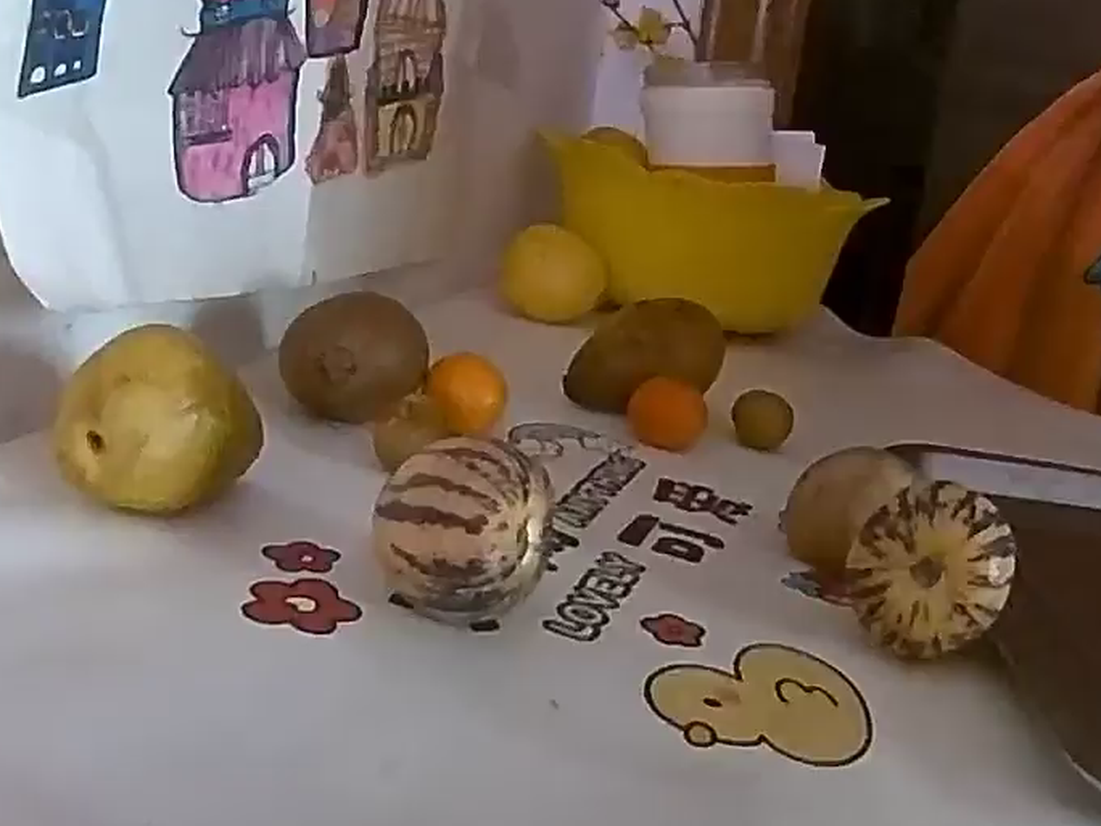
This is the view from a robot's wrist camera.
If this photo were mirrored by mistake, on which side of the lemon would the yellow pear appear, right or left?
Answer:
Right
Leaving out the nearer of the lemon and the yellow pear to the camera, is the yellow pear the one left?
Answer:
No
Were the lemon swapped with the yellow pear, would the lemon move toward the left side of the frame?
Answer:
Yes
